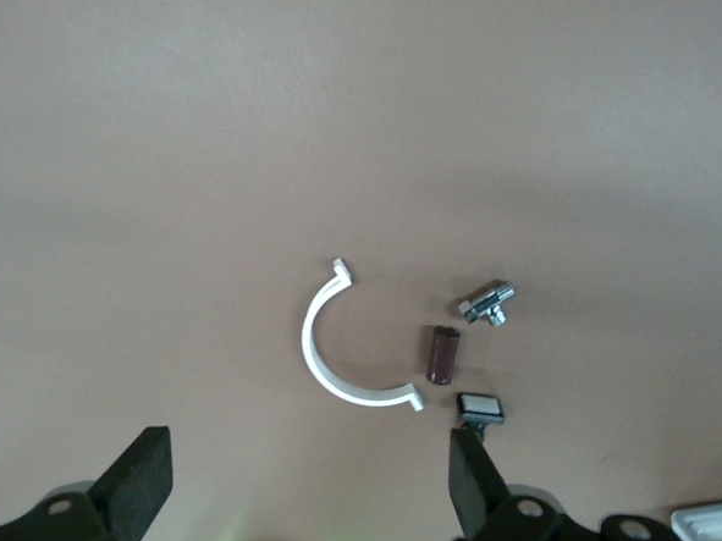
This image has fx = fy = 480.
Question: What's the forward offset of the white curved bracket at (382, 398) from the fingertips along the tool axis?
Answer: Something like 379 mm.

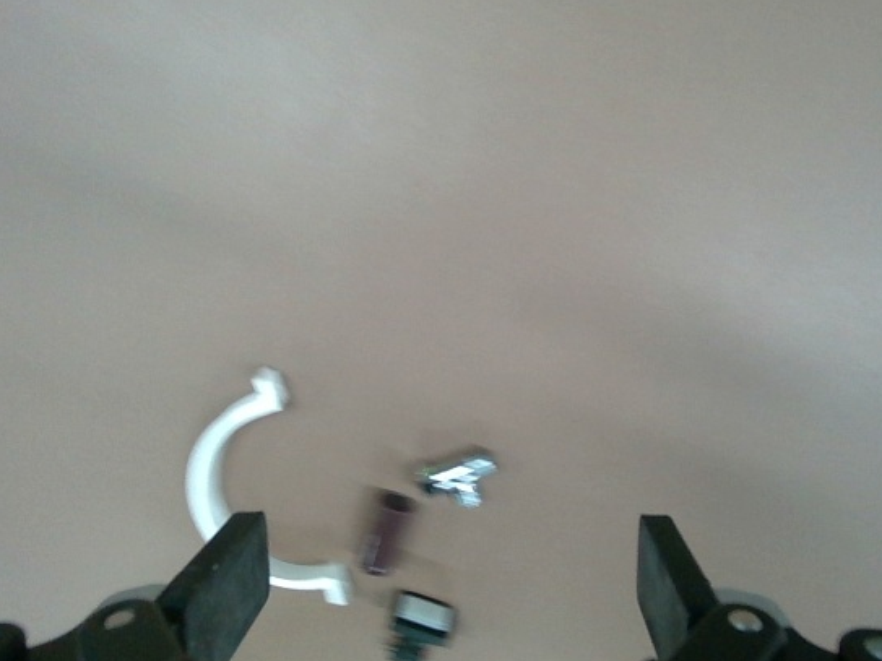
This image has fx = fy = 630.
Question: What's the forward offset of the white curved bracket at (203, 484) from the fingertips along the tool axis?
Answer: Something like 327 mm.

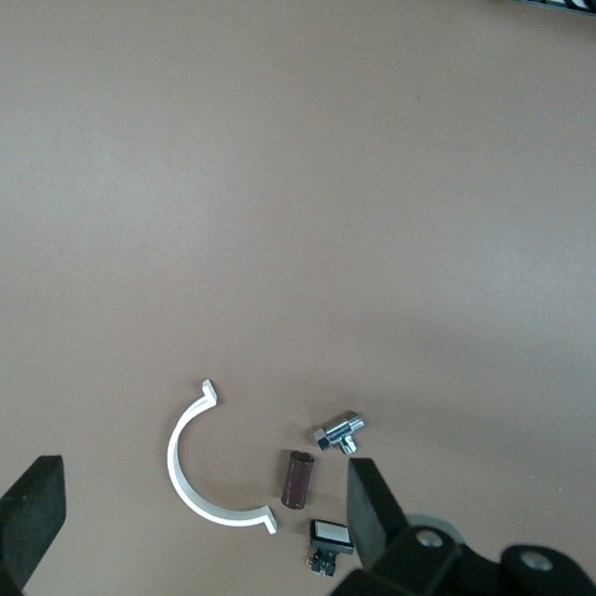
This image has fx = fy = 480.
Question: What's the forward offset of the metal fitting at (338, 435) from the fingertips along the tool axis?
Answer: Something like 386 mm.

